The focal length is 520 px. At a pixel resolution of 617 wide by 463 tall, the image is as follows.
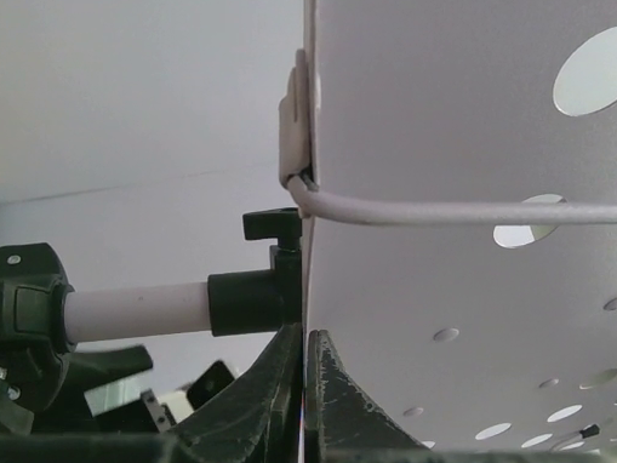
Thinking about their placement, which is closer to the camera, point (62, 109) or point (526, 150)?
point (526, 150)

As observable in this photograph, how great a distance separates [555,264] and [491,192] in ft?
0.160

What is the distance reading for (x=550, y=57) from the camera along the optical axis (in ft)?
0.346

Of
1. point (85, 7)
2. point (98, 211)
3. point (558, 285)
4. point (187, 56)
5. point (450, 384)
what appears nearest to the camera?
point (558, 285)

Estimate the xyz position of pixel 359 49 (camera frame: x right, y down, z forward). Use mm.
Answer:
(9, -33, 96)

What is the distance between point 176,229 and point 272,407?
0.869 m

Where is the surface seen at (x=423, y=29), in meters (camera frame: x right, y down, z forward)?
(0.021, -0.037, 0.096)

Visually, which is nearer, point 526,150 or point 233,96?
point 526,150

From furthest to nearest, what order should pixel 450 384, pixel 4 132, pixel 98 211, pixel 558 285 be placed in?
pixel 98 211, pixel 4 132, pixel 450 384, pixel 558 285

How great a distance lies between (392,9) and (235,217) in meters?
0.858

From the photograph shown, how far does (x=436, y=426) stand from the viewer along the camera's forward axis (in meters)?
0.229

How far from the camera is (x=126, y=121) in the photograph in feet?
2.499

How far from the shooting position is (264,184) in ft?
3.144

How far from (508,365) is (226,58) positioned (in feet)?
1.880

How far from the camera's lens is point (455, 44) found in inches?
3.91

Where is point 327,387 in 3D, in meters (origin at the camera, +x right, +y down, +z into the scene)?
(0.004, 0.028, 0.094)

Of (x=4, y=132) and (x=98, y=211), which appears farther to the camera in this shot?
(x=98, y=211)

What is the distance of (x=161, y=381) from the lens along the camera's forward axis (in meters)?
0.849

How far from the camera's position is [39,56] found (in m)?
0.601

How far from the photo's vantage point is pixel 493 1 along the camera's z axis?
0.310 ft

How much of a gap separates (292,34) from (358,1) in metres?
0.606

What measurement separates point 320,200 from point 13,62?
2.020 ft

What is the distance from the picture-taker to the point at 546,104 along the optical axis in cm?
11.5
